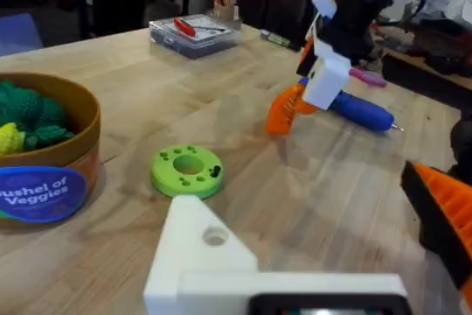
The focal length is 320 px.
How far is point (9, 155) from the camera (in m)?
0.233
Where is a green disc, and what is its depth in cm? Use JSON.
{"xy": [186, 166], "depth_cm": 41.4}
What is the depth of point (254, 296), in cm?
8.4
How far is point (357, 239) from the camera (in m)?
0.390
